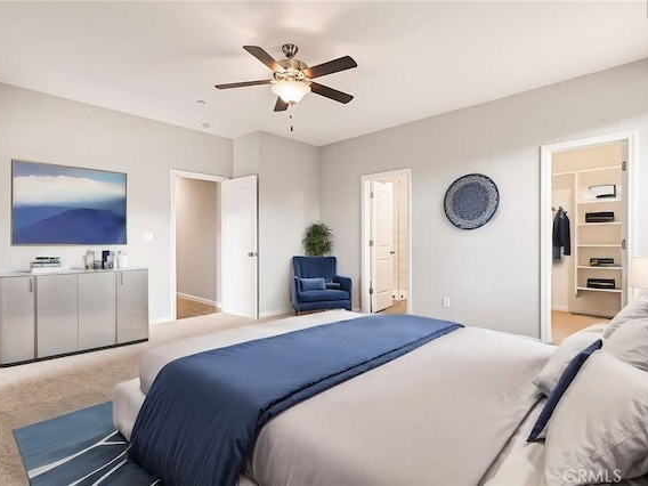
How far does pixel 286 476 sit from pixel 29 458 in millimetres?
1737

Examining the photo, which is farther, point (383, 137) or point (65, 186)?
point (383, 137)

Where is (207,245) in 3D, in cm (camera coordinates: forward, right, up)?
(663, -217, -5)

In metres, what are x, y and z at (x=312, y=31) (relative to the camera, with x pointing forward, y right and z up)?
(2.81, -0.09, 1.69)

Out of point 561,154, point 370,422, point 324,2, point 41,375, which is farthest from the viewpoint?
point 561,154

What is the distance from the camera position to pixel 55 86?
151 inches

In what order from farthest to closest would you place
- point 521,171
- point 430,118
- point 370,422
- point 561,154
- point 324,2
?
point 561,154, point 430,118, point 521,171, point 324,2, point 370,422

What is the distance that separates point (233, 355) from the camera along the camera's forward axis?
1.79 m

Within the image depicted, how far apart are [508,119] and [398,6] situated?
7.45 ft

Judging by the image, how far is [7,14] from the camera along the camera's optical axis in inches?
104

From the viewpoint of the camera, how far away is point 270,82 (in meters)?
3.01

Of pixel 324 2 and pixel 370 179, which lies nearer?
pixel 324 2

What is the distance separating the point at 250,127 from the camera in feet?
17.1

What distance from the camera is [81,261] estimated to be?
432 centimetres

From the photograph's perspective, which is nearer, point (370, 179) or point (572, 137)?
point (572, 137)

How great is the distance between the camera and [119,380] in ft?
10.1

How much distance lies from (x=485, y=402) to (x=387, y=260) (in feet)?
16.0

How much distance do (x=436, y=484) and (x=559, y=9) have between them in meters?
3.17

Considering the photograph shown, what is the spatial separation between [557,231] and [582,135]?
93.6 inches

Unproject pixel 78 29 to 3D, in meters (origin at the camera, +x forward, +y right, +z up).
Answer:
(2.80, -1.92, 1.67)

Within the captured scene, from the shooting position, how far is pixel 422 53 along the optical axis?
311 cm

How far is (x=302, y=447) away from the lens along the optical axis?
1127 millimetres

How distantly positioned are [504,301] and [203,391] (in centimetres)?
373
